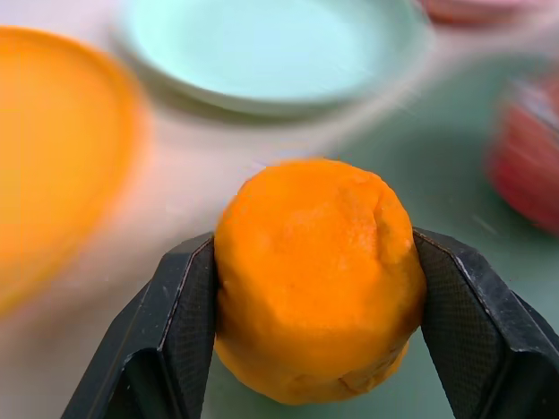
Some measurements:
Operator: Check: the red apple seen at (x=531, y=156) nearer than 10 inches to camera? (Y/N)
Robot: Y
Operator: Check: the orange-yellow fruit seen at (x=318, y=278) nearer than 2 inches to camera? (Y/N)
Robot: N
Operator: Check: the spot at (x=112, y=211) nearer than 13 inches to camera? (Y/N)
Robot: Y
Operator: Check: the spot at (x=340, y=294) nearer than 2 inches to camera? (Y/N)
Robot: N
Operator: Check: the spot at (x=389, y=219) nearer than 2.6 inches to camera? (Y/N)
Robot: N
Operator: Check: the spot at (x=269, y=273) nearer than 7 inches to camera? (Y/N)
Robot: Y
